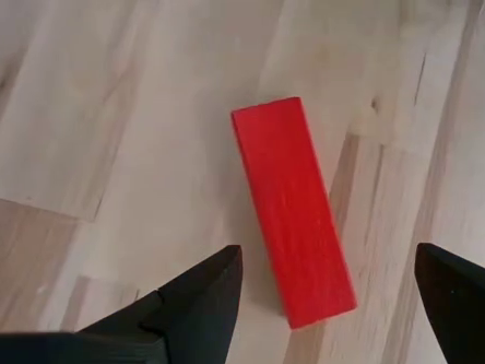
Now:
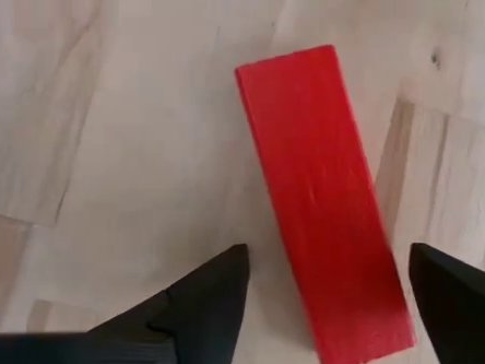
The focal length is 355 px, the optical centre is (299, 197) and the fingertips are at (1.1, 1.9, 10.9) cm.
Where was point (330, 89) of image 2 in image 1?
[297, 127]
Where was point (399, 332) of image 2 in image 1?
[346, 298]
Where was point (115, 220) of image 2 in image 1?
[143, 217]
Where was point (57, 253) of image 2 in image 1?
[96, 241]
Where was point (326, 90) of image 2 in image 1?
[294, 128]
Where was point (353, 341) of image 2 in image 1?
[313, 304]
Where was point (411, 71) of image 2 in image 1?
[356, 113]
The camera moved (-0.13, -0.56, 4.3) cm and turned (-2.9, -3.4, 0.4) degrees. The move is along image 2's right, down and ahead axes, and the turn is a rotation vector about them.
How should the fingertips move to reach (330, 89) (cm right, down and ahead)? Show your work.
Match in image 1: (297, 127)
Lens distortion: small
Without the rotation = (297, 127) rotated by (2.9, 3.4, -0.4) degrees = (318, 108)
Parallax in y = 108 - 89 = 19 px
Pixels from centre = 108 - 197 = -89 px
Depth = (focal length * move down - pixels from centre * move ahead) / parallax = (355 * (-0.56) - (-89) * 4.3) / 19 = (-198.8 - (-382.7)) / 19 = 183.9 / 19 = 9.7 cm
Right of the camera = (x - centre x) * depth / focal length = (330 - 299) * 9.7 / 355 = 0.8 cm
Down from the camera = (y - centre y) * depth / focal length = (89 - 197) * 9.7 / 355 = -3.0 cm
Offset = (right, down, depth) - fingertips = (0.8, -3.0, 9.7) - (1.1, 1.9, 10.9) = (-0.3, -4.9, -1.2) cm
Between the fingers? no
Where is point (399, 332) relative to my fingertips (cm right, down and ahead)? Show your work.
Match in image 1: (346, 298)
Lens distortion: small
Without the rotation = (346, 298) rotated by (2.9, 3.4, -0.4) degrees = (368, 279)
Parallax in y = 279 - 332 = -53 px
Pixels from centre = 279 - 197 = 82 px
Depth = (focal length * move down - pixels from centre * move ahead) / parallax = (355 * (-0.56) - 82 * 4.3) / (-53) = (-198.8 - 352.6) / (-53) = -551.4 / (-53) = 10.4 cm
Right of the camera = (x - centre x) * depth / focal length = (399 - 299) * 10.4 / 355 = 2.9 cm
Down from the camera = (y - centre y) * depth / focal length = (332 - 197) * 10.4 / 355 = 4.0 cm
Offset = (right, down, depth) - fingertips = (2.9, 4.0, 10.4) - (1.1, 1.9, 10.9) = (1.8, 2.1, -0.5) cm
Between the fingers? no
